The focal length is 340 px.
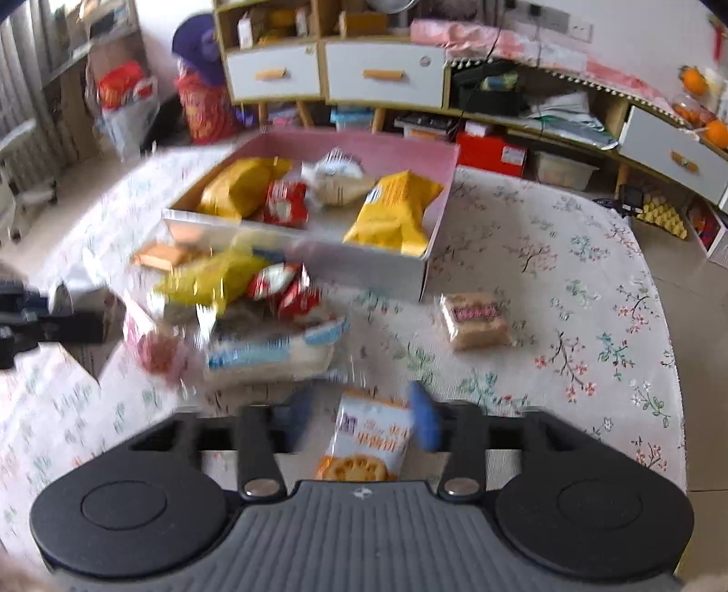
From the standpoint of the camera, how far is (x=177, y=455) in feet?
0.205

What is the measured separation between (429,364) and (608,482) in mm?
174

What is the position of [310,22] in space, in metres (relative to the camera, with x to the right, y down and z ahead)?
(-0.172, -0.982, 0.837)

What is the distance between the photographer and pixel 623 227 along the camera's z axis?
0.316 meters

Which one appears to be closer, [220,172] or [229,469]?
[229,469]

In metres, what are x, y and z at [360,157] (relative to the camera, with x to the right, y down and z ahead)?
(0.000, -0.180, 0.374)

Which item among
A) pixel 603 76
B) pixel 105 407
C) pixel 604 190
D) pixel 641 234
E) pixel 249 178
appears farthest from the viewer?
pixel 604 190

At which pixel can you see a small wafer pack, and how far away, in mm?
(473, 319), 218 mm

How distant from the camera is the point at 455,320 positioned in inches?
8.59

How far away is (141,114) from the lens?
117.6 cm

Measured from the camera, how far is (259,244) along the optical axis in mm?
257

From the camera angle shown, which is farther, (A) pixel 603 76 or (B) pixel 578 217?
(A) pixel 603 76

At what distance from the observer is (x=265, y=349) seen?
20.4cm

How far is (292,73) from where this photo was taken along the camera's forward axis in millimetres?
897

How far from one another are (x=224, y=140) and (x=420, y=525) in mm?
1531

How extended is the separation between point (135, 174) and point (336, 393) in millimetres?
536

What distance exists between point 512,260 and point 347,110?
99.2cm

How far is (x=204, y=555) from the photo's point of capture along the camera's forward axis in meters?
0.037

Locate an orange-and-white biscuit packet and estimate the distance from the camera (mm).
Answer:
(366,444), 177 mm
